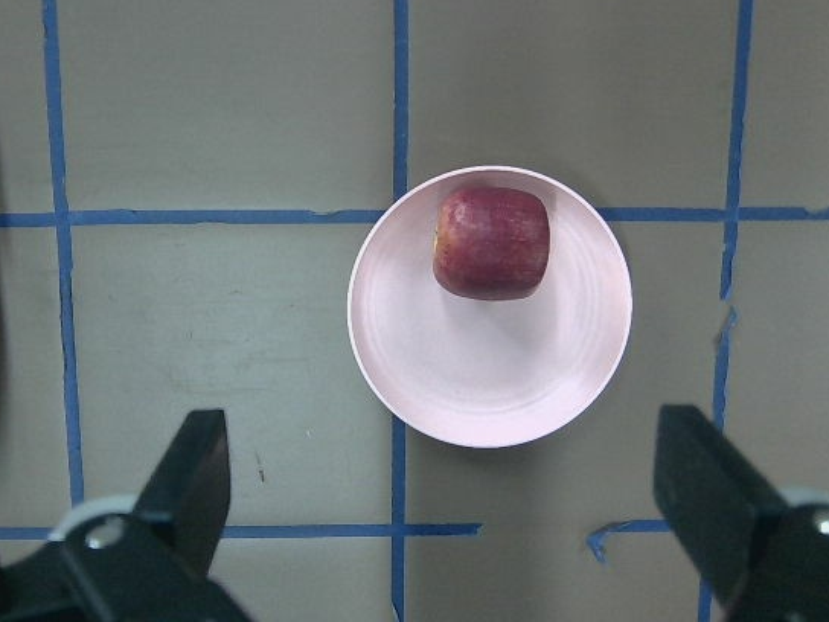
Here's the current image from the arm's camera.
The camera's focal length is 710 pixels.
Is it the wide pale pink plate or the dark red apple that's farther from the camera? wide pale pink plate
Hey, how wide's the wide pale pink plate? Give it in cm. 19.7
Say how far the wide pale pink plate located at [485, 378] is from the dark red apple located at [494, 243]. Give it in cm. 13.2
